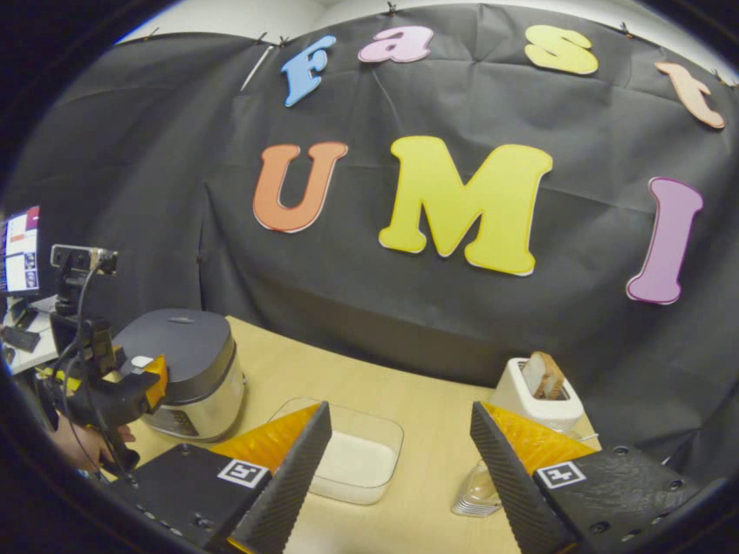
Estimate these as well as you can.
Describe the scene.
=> A black gripper with orange parts reaches over a light wooden table holding a rice cooker, a clear container and a white toaster with bread in it. At the left, a hand holds another device with a camera on top. Behind the table, colourful letters spelling "Fast UMI" hang on a black cloth.
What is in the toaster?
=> Slices of bread.
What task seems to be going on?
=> Someone seems to be using grippers to do a kitchen task at a table.
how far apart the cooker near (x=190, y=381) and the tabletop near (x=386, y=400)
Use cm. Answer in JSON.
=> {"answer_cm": 43.0}
